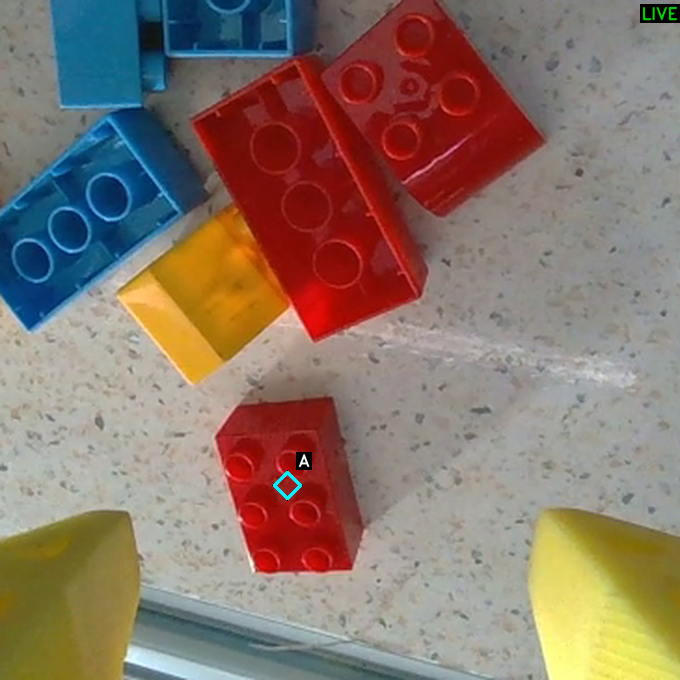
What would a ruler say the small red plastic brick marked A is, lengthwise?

0.05 m

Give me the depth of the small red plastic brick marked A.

0.21 m

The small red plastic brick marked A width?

0.04 m

